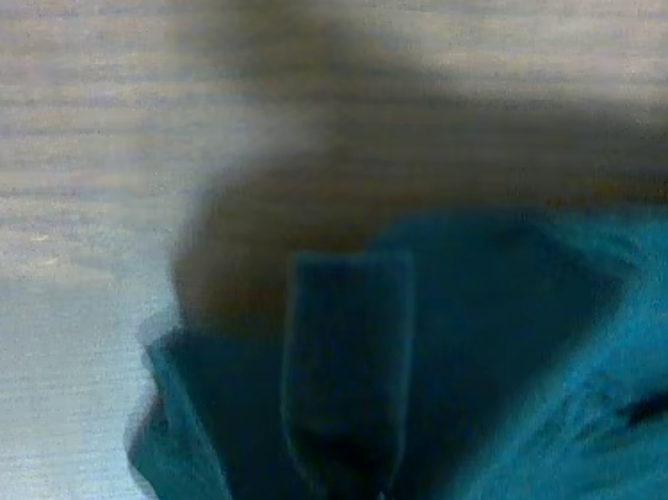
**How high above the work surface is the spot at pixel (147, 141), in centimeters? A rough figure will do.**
0

